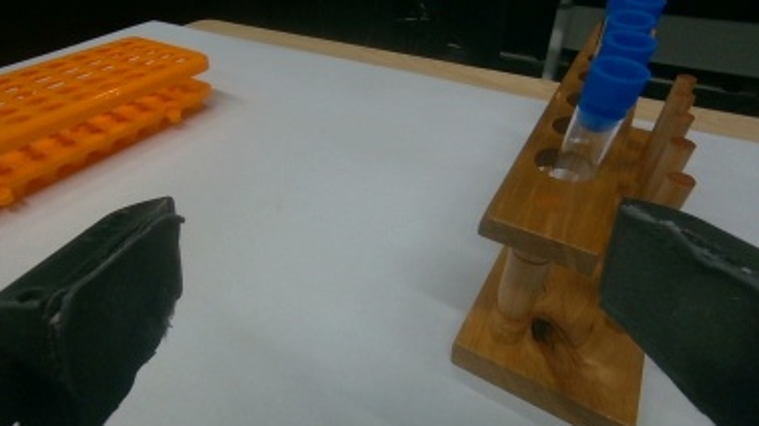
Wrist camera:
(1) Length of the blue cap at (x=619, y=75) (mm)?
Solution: 23 mm
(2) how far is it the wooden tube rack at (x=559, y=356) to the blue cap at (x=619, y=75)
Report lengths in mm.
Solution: 110 mm
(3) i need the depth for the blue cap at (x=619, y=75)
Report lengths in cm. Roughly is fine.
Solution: 13 cm
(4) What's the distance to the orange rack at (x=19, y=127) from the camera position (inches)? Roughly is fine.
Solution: 11 in
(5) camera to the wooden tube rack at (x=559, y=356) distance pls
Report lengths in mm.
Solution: 175 mm
